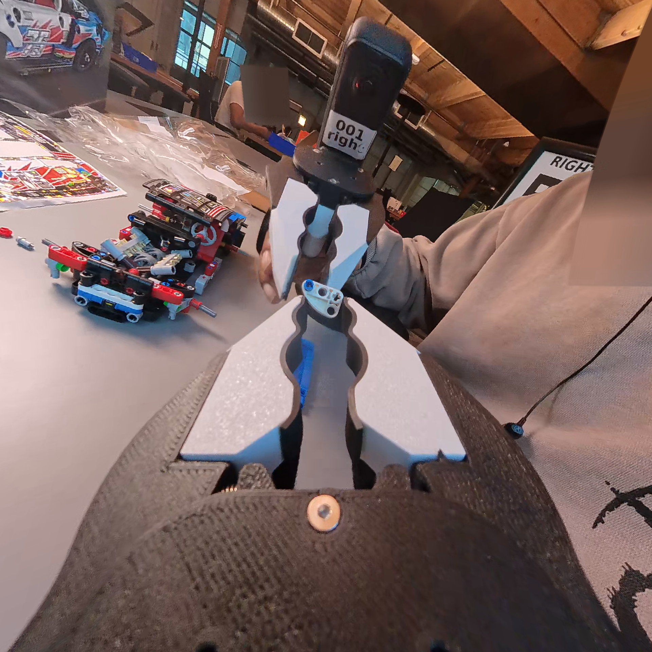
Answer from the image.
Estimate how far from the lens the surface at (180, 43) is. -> 4350 millimeters.
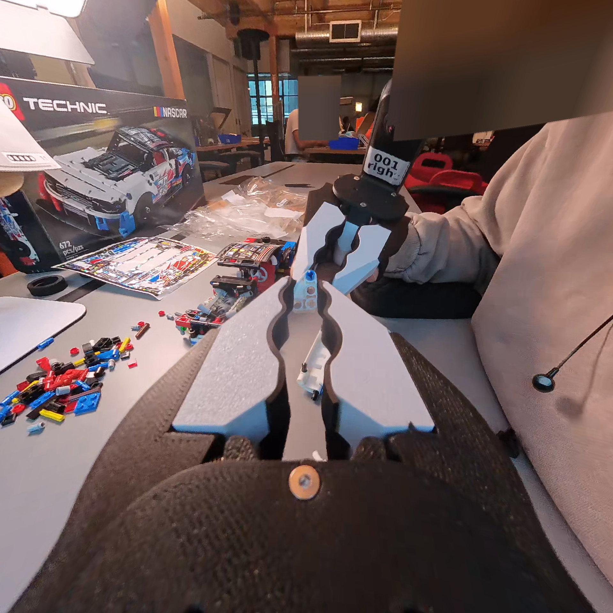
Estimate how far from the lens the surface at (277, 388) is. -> 74 millimeters.
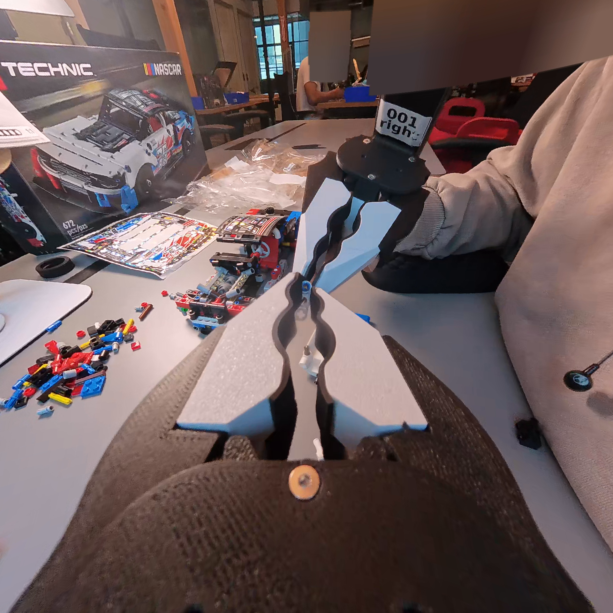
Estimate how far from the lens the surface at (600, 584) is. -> 133 millimeters.
